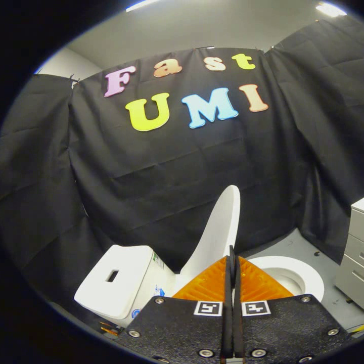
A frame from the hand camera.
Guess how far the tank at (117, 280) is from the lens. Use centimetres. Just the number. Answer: 30.7
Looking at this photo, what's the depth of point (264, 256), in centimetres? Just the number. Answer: 84.6
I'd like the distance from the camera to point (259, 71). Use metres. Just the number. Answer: 0.987
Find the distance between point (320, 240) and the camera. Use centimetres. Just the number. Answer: 70.0
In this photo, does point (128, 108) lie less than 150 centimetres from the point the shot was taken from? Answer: Yes
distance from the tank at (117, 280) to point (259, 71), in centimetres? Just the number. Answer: 165.6
